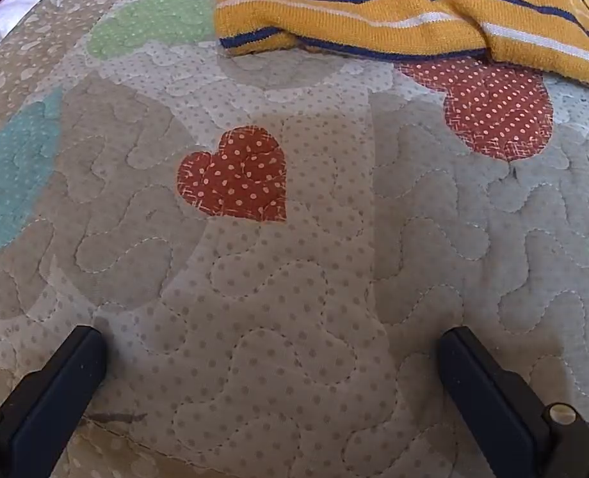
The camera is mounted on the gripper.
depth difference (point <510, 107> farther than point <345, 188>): 0.9 in.
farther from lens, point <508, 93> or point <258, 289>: Point <508, 93>.
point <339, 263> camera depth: 4.7 in.
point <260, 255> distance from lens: 4.7 in.
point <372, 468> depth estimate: 3.6 in.
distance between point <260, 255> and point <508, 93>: 5.6 in.
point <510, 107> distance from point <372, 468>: 6.3 in.
